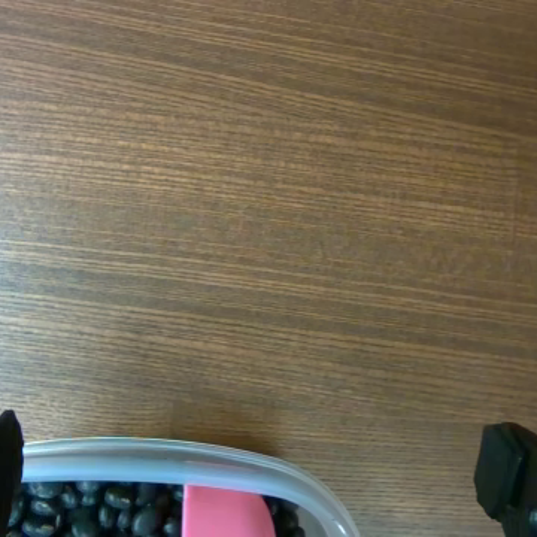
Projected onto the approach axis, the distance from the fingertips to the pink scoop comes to 48 mm.
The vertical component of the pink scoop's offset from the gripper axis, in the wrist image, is 80 mm down.
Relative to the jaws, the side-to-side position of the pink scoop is 12 mm left.
